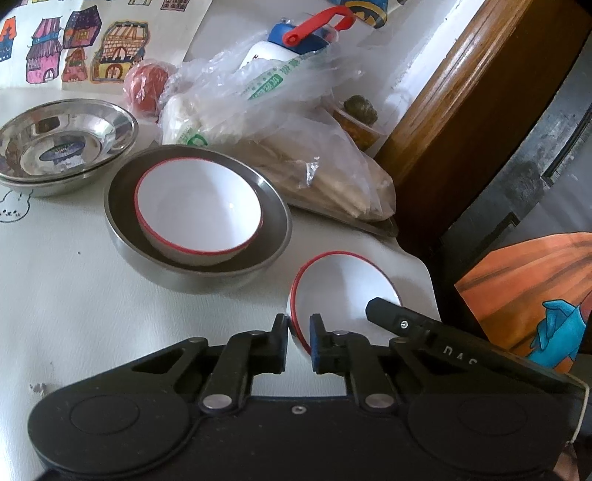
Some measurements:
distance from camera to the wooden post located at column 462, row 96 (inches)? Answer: 12.1 inches or so.
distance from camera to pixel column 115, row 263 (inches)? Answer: 6.3 inches or so.
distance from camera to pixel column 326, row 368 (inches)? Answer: 4.0 inches or so.
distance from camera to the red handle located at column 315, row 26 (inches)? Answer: 9.4 inches or so.
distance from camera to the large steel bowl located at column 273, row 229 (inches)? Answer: 7.4 inches or so.
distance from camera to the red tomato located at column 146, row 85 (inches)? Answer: 9.9 inches or so.
